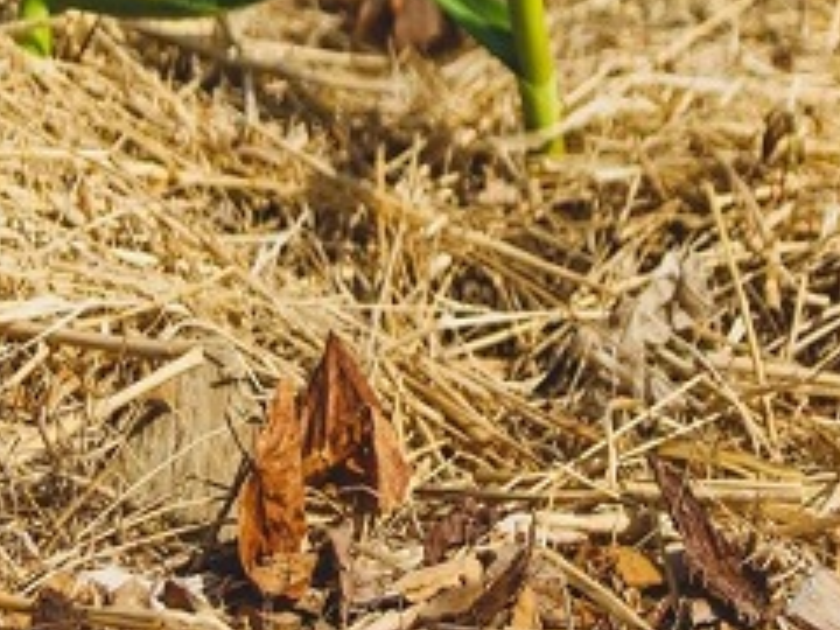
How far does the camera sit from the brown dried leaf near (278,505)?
Maybe 72.6 centimetres.
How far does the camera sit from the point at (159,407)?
Maybe 77.5 centimetres.
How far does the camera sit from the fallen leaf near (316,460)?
Maybe 74.7 centimetres.
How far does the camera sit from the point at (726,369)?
Maybe 80.5 centimetres.
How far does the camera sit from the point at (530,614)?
Maybe 71.7 centimetres.
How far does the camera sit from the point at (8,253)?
Maybe 81.1 centimetres.
